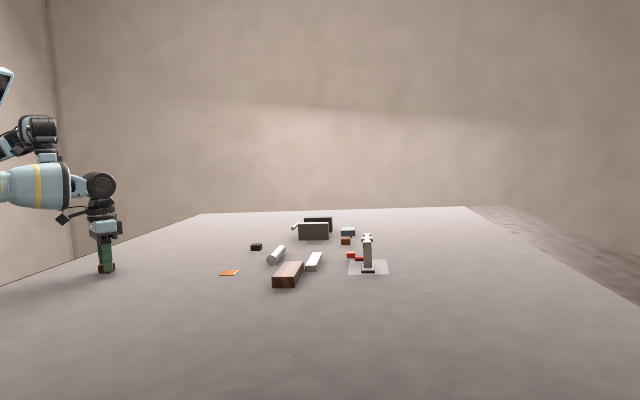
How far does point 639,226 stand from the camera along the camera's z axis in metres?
3.202

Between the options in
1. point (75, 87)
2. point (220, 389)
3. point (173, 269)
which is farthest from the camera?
point (75, 87)

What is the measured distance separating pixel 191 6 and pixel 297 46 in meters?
0.950

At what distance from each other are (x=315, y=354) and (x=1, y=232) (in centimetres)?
343.0

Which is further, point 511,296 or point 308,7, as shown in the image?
point 308,7

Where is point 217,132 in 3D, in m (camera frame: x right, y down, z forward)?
(-0.870, -0.573, 3.516)

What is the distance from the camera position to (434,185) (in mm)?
3352

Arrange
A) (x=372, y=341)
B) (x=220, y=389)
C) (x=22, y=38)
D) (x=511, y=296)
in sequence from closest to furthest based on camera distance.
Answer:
(x=220, y=389), (x=372, y=341), (x=511, y=296), (x=22, y=38)

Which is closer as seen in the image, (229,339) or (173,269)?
(229,339)

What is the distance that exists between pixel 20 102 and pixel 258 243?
10.172ft

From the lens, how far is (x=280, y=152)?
347.1cm

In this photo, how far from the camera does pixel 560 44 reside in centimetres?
312.3

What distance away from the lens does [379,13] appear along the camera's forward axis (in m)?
3.252

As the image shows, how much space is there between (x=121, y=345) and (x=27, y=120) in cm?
116.2

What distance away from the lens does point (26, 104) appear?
131.47 inches

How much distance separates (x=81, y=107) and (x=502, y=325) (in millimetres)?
3947

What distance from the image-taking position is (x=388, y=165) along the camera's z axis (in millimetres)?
3377

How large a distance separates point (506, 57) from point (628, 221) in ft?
5.190

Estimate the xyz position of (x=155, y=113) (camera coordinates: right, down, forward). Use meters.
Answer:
(-1.414, -0.743, 3.562)

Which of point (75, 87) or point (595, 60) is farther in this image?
point (75, 87)

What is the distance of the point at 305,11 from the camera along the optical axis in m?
3.317

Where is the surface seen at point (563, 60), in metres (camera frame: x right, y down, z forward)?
(1.841, -1.054, 3.133)

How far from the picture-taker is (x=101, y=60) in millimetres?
3566
